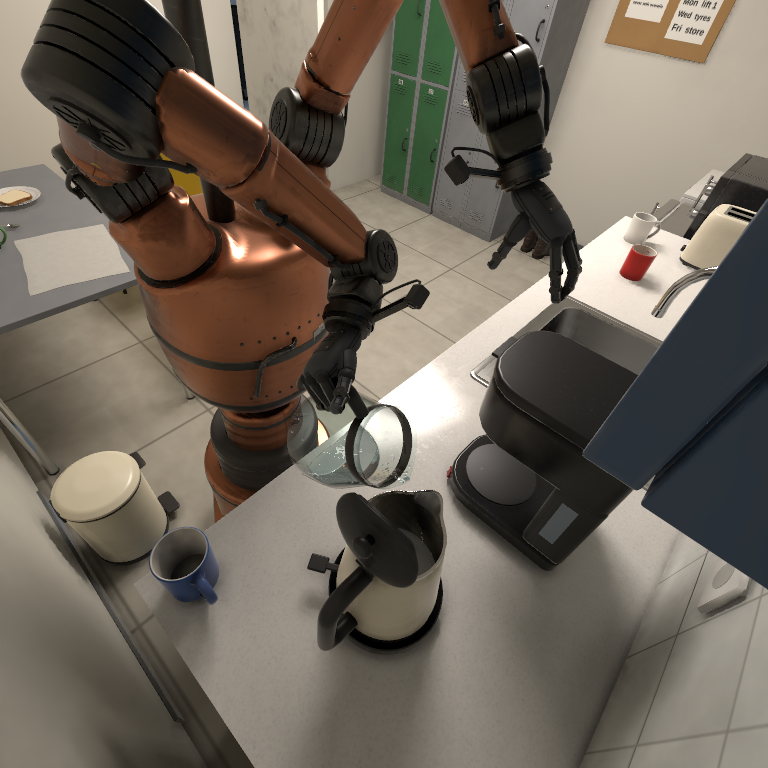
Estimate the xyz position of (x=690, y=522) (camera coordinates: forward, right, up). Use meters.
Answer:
(0.114, 0.082, -0.037)

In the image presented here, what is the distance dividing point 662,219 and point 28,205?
2.820m

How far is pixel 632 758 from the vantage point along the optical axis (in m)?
0.459

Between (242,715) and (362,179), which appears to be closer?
(242,715)

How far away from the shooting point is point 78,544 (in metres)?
1.572

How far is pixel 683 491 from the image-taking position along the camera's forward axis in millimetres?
111

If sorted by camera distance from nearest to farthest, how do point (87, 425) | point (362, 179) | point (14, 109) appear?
point (87, 425) < point (14, 109) < point (362, 179)

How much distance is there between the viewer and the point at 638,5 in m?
2.513

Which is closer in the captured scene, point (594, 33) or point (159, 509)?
point (159, 509)

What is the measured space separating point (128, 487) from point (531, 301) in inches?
54.53

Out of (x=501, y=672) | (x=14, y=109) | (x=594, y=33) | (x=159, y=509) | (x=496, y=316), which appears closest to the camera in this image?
(x=501, y=672)

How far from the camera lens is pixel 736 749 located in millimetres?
339

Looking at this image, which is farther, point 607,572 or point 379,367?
point 379,367

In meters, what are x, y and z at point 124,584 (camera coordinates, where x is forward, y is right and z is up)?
(1.493, -0.907, -0.701)

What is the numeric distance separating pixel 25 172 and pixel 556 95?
3216 mm

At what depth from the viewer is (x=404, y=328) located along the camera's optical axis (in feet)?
8.578

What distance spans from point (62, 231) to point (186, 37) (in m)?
1.455

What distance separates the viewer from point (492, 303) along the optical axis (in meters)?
2.883

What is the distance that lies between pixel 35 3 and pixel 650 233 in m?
2.932

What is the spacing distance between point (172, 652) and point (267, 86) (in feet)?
9.927

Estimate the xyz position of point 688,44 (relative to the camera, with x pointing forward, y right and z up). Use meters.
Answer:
(2.453, 1.748, 1.949)

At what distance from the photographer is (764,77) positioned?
2327mm

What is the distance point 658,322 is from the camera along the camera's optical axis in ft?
4.224
